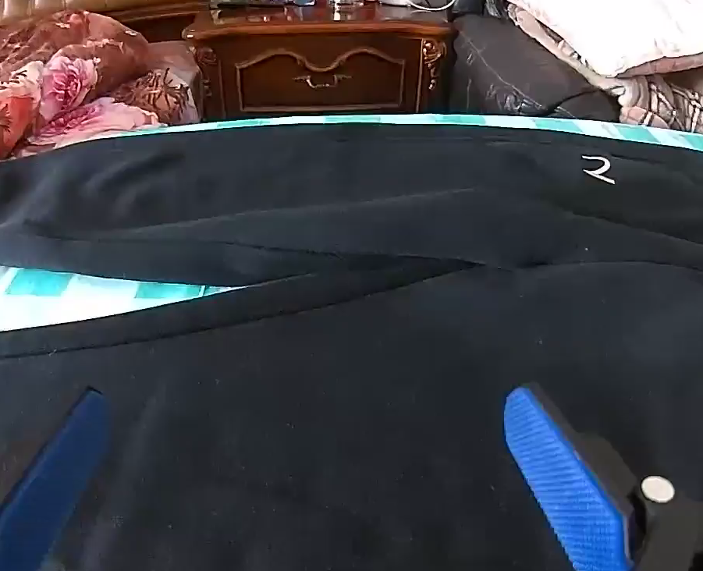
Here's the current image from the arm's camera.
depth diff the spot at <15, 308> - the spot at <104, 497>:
10 centimeters.
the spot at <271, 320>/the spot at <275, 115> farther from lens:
The spot at <275, 115>.
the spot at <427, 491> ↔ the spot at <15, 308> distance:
29 centimeters.
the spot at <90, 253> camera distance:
29 centimeters.
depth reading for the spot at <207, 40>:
88 centimeters.
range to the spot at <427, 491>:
19 centimeters.
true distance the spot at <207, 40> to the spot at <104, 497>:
95 centimeters.
